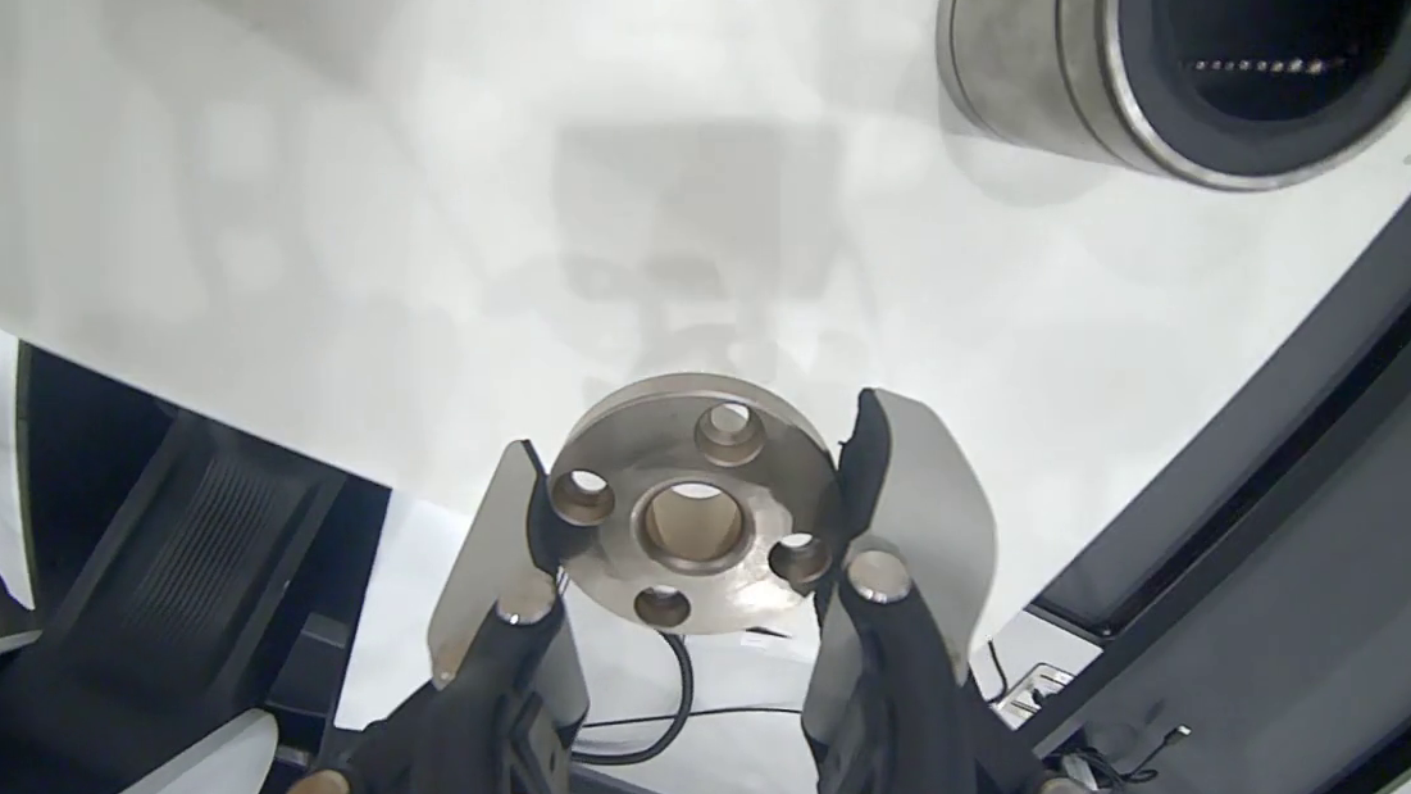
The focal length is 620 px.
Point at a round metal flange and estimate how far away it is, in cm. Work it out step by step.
Position in the image: (681, 534)
Edges: (563, 523), (836, 484)
Size in pixels = √((836 - 563)² + (523 - 484)²) = 276 px
Physical size ≈ 4.8 cm
Distance = focal length × physical size / size in pixels = 620 × 4.8 / 276 = 10.8 cm
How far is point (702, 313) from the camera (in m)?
0.161
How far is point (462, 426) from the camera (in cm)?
18.3
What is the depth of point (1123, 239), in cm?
14.4
